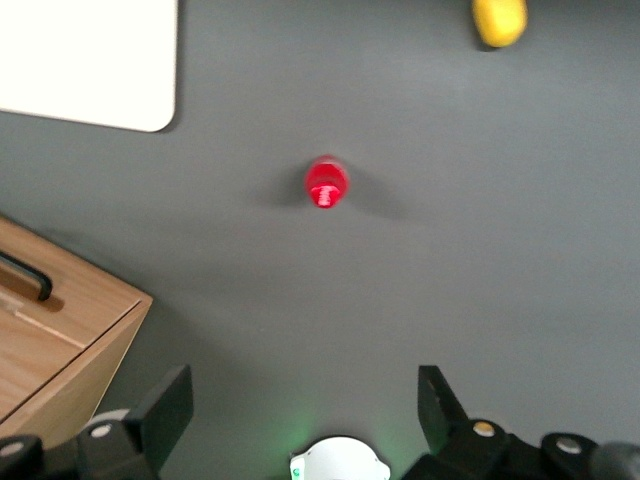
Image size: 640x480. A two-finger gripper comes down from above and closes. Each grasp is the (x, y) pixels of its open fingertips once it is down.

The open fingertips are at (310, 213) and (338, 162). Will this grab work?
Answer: Yes

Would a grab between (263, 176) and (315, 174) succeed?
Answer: No

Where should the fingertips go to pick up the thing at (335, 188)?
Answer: [[302, 184], [353, 186]]

